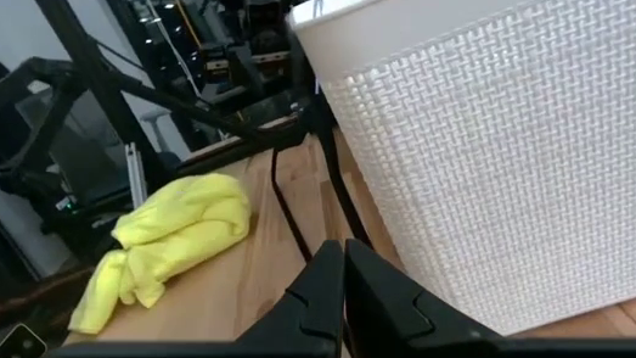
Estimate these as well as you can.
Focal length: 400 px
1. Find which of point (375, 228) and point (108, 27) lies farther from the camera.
Point (108, 27)
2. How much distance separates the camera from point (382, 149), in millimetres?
About 179 millimetres
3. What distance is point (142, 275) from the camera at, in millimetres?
About 424 millimetres
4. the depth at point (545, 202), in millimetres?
About 198 millimetres
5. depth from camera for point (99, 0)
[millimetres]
About 3220 millimetres
